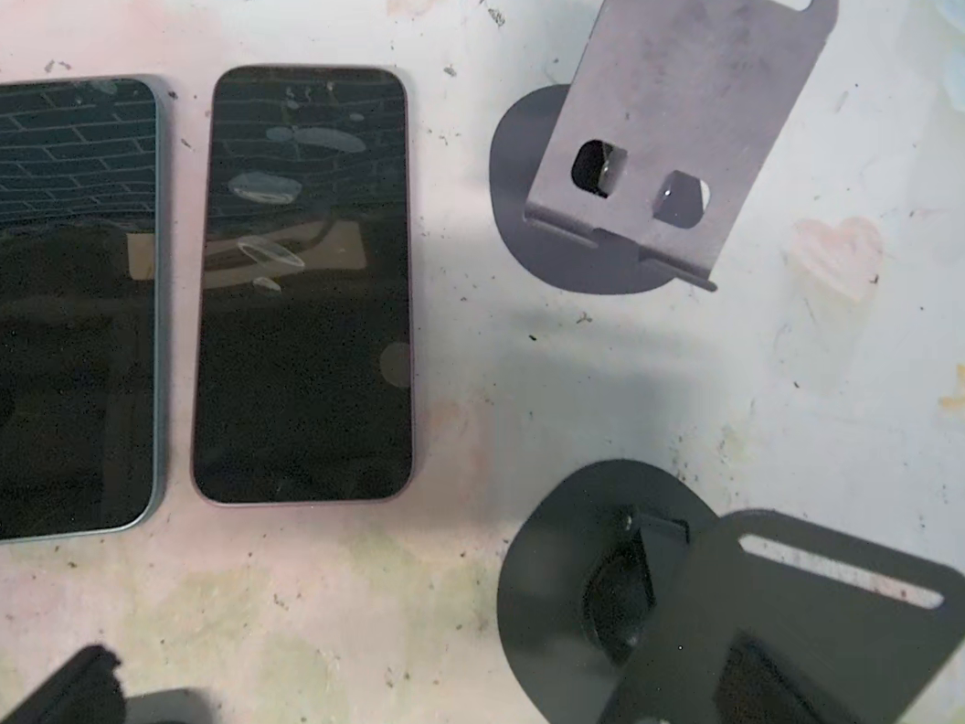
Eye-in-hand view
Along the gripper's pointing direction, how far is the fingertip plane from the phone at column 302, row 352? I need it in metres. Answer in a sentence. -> To be level with the phone at column 302, row 352, the gripper must still advance 0.117m.
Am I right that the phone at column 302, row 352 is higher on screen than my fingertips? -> Yes.
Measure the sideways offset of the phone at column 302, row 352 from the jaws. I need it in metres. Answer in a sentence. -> The lateral offset of the phone at column 302, row 352 from the gripper fingertips is 0.034m to the left.
